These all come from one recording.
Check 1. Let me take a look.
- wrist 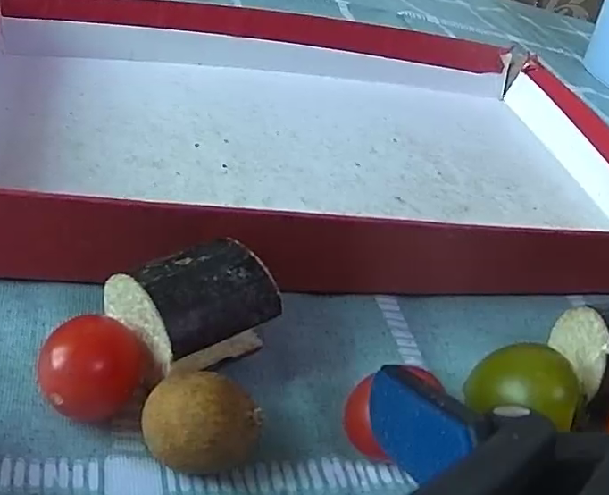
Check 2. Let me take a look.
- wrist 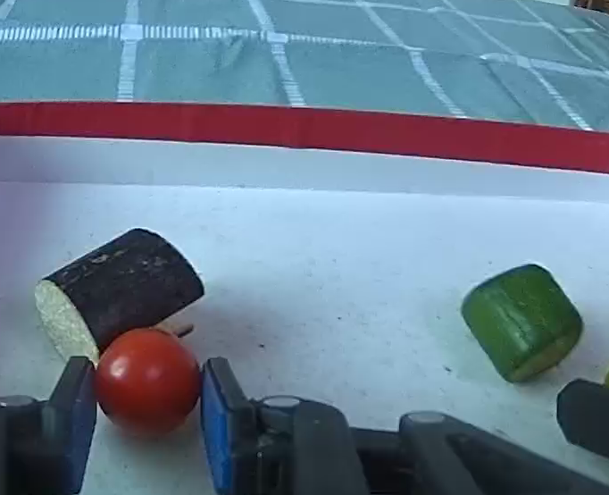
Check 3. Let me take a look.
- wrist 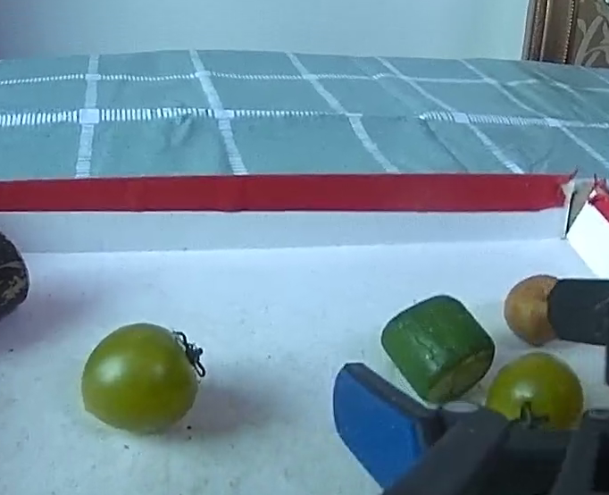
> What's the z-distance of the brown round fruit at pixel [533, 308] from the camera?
The camera is 25.4 cm from the brown round fruit at pixel [533, 308].
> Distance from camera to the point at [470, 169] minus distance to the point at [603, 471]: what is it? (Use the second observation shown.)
The gap is 9.8 cm.
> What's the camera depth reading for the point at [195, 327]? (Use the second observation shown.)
Around 20.4 cm.
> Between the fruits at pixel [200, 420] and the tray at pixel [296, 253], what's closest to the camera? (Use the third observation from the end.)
The fruits, by the look of it.
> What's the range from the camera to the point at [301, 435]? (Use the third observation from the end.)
17.5 cm.
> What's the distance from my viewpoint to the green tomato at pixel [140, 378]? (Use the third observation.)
Approximately 18.8 cm.
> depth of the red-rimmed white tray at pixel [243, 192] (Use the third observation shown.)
Estimated at 29.2 cm.
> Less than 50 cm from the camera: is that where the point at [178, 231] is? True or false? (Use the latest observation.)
true
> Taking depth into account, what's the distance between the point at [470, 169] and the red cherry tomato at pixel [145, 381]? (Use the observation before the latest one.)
About 18.9 cm, straight-line.
